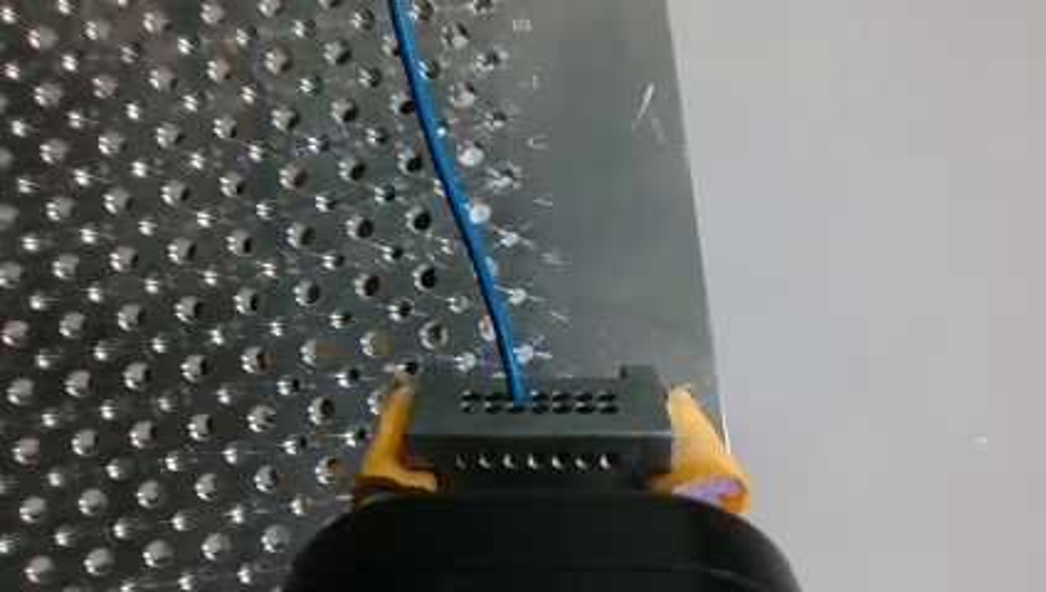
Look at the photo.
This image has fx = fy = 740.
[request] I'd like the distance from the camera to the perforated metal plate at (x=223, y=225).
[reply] 25.4 centimetres
